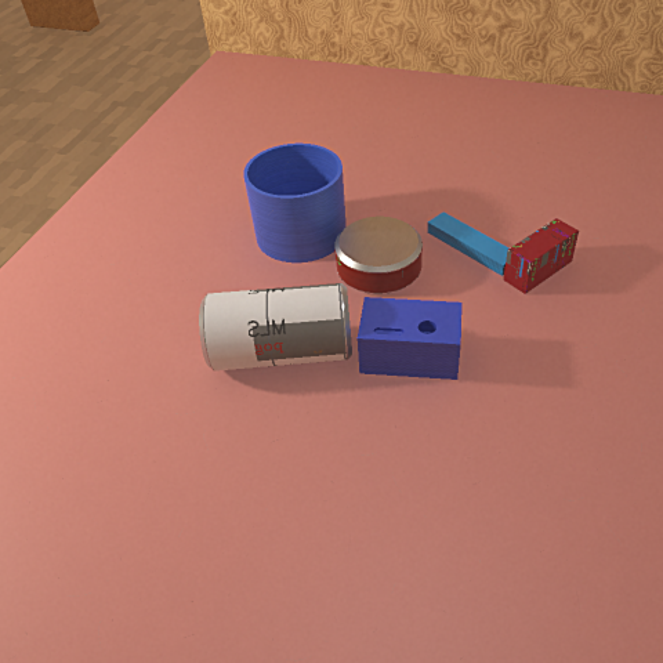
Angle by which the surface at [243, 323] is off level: 37°
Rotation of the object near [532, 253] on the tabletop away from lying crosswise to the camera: 38°
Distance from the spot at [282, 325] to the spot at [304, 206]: 0.147 m
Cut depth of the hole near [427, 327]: 0.013 m
